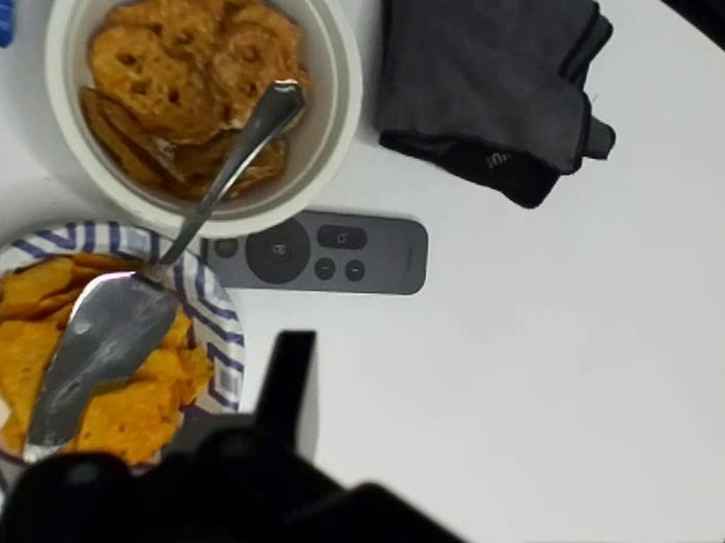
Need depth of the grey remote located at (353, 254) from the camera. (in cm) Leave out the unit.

50.2

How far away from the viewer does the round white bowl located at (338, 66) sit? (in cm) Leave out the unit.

44.2

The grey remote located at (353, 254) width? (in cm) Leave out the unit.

4.7

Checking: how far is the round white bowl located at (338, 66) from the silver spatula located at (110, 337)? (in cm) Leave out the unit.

18.0

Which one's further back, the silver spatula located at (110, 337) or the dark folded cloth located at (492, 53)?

dark folded cloth

